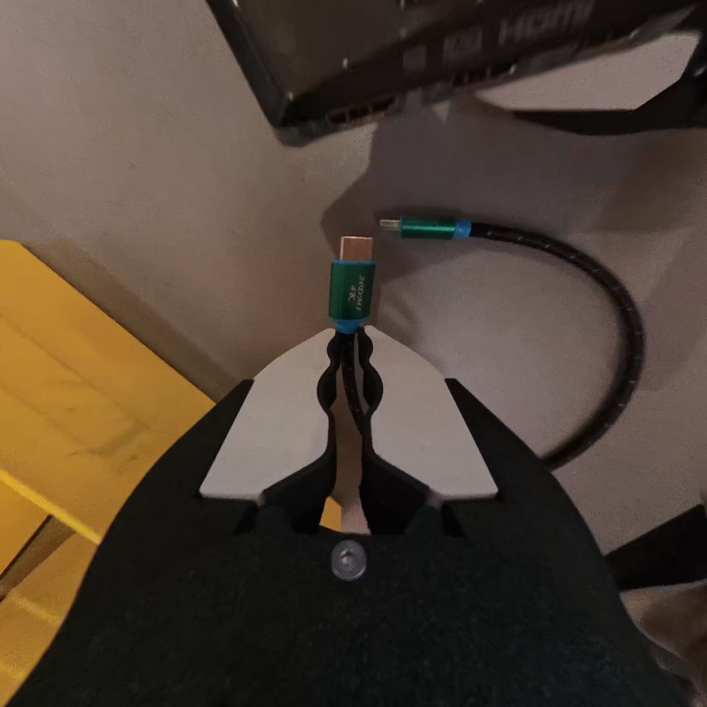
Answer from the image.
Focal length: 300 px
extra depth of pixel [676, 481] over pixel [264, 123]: 3.5cm
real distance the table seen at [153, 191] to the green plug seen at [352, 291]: 13.1cm
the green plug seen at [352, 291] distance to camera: 12.7cm
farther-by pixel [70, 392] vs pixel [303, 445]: 5.7cm
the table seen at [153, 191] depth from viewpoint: 16.3cm
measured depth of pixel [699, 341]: 15.5cm
